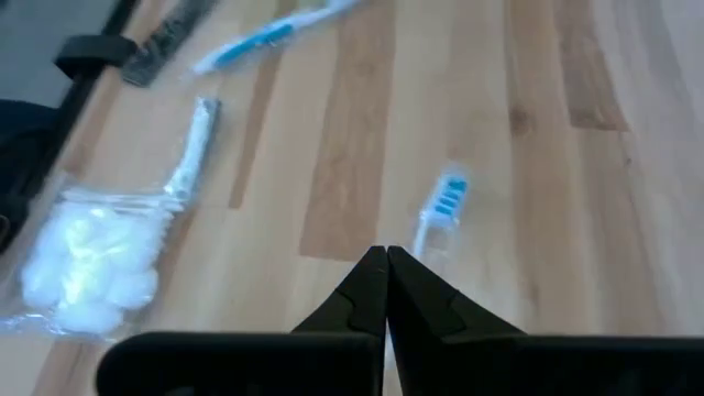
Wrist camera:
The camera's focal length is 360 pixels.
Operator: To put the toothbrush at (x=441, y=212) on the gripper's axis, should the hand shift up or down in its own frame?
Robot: Down
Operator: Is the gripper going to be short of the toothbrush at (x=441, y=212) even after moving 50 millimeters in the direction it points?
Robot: Yes
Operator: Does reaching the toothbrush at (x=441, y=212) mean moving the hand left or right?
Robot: Right
